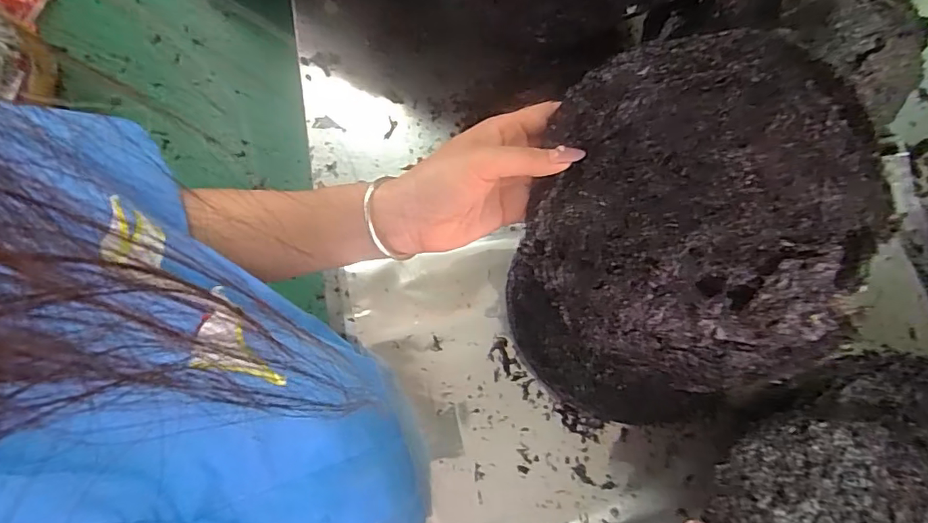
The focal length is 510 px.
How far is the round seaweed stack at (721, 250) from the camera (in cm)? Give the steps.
Endpoints: (696, 34), (696, 414)
Real size ~ 24.3 cm
Apparent size = 414 - 34 = 380 px
Depth = focal length * real size / apparent size = 510 * 24.3 / 380 = 32.6 cm
